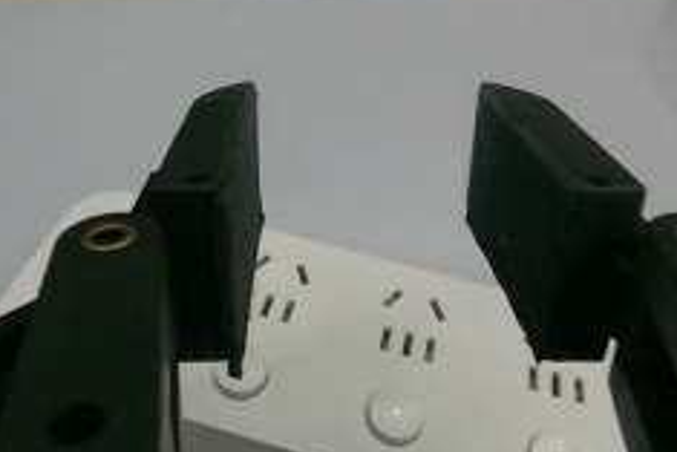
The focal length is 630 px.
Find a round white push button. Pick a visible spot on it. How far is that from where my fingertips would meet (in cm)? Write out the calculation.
Where the fingertips would meet: pixel (378, 175), depth ≈ 11.2 cm
Round white push button: pixel (393, 413), depth ≈ 16.6 cm
Ahead = object depth - fingertip depth = 16.6 - 11.2 = 5.4 cm
Right of the fingertips ≈ 0.9 cm
Down from the fingertips ≈ 6.4 cm
Total distance = √(ahead² + right² + down²) = √(5.4² + 0.9² + 6.4²) = 8.4 cm
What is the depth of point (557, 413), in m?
0.17
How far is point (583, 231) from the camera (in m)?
0.08
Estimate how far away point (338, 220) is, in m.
0.26
